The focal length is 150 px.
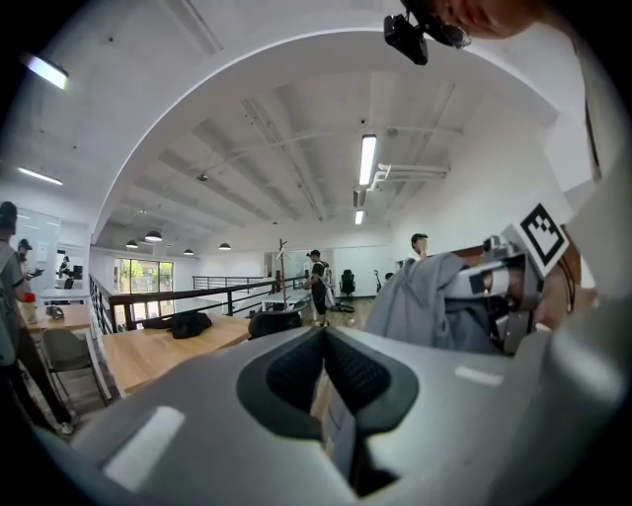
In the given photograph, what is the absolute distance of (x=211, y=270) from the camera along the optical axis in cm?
598.2

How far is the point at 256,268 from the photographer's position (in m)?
5.938

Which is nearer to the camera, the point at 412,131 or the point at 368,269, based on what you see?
the point at 412,131

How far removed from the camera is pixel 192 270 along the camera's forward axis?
19.207 feet

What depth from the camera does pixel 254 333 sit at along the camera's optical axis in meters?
0.608

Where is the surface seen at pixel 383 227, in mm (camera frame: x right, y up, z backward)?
(2602, 996, -5660)

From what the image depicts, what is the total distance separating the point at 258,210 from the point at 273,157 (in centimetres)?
323.6

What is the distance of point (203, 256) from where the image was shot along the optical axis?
613.7 cm

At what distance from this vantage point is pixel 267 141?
2092mm

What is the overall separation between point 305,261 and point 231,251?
3.405m

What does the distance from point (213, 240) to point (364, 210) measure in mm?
6778

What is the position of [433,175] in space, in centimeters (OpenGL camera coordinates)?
(202.5, 137.2, -208.4)

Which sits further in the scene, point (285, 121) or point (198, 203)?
point (198, 203)

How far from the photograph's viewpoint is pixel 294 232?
619.0 cm

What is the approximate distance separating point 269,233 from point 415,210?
17.994 ft

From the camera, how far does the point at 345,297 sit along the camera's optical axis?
222.18 inches

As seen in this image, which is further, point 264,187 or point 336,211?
point 336,211
